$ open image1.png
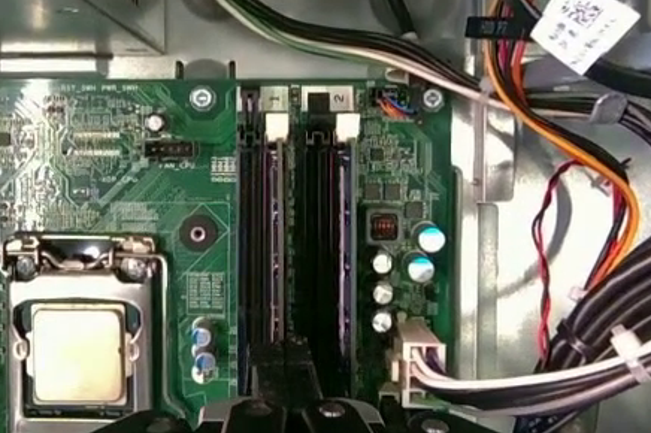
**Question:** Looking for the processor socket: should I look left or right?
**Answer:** Left.

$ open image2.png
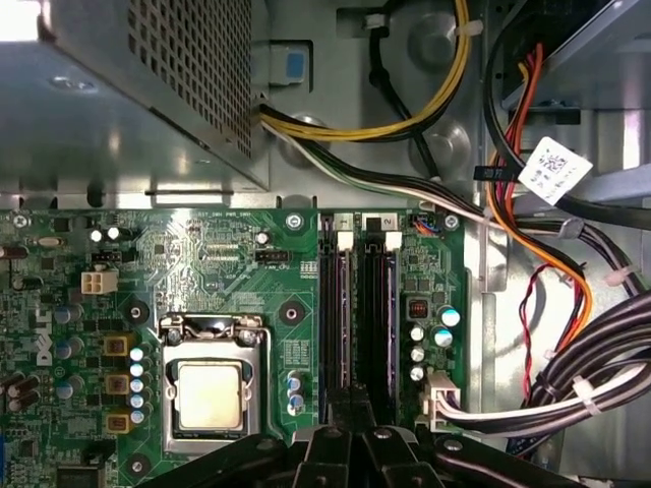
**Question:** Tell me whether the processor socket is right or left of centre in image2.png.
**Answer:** Left.

